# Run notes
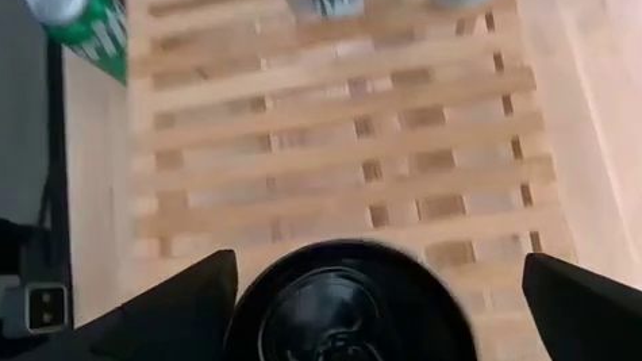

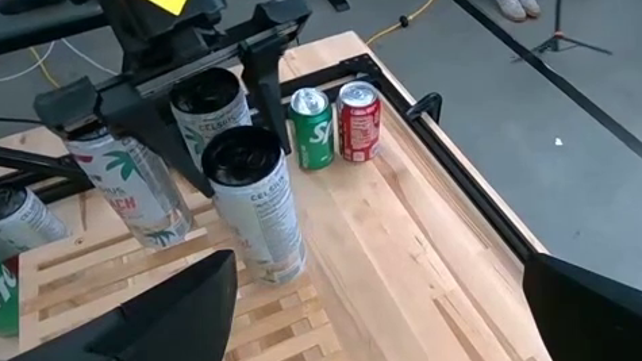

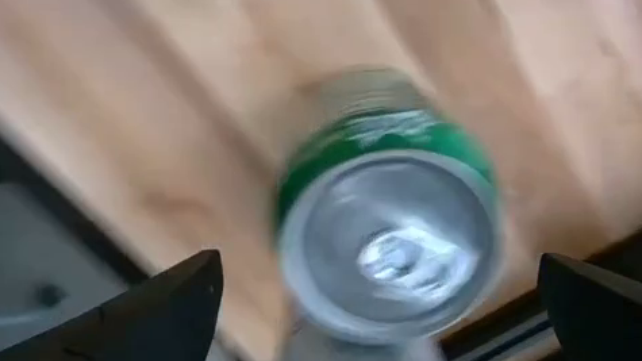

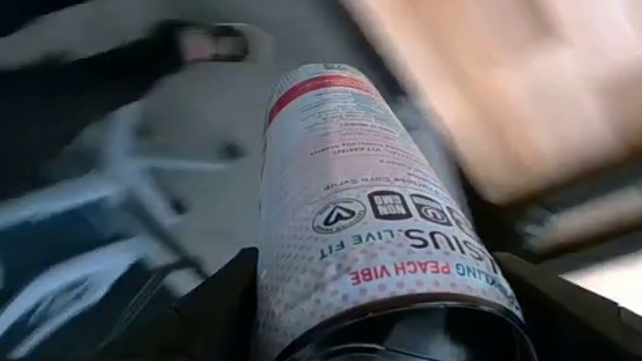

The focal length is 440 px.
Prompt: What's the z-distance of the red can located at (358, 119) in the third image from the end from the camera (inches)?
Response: Depth: 25.1 inches.

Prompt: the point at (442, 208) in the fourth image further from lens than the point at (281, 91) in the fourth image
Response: No

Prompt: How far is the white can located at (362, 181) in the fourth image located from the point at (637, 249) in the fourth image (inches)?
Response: I get 11.6 inches.

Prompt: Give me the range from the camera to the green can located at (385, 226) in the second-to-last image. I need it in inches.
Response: About 4.1 inches.

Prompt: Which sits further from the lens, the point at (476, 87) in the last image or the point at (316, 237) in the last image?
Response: Farther: the point at (476, 87) in the last image

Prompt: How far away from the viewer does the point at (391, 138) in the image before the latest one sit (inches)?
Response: It's about 4.0 inches away.

